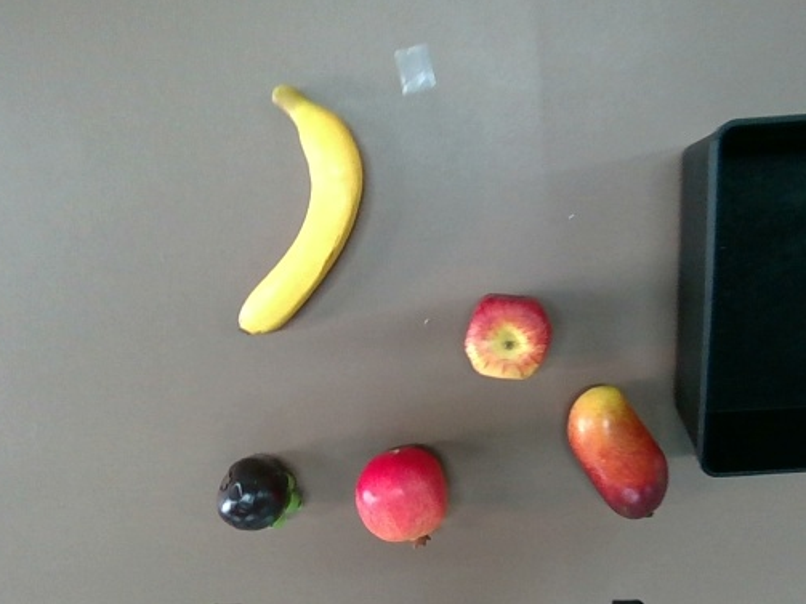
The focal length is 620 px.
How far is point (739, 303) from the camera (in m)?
0.51
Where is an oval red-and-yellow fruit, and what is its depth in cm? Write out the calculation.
Location: (614, 446)
Opposite edges: (580, 396), (654, 508)
Size in the image = √((654 − 580)² + (508 − 396)²) = 134 px
Physical size ≈ 11.2 cm
Distance = focal length × physical size ÷ size in the image = 620 × 11.2 ÷ 134 = 51.8 cm
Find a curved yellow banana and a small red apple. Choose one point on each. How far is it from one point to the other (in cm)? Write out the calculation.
Curved yellow banana: at (286, 287), depth ≈ 47.7 cm
Small red apple: at (510, 327), depth ≈ 45.8 cm
Offset across the image ≈ 17.4 cm
Depth offset = 47.7 − 45.8 = 1.9 cm
Total distance = √(offset across the image² + depth offset²) = √(17.4² + 1.9²) = 17.5 cm
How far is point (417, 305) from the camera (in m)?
0.51
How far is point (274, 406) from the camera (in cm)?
54.6
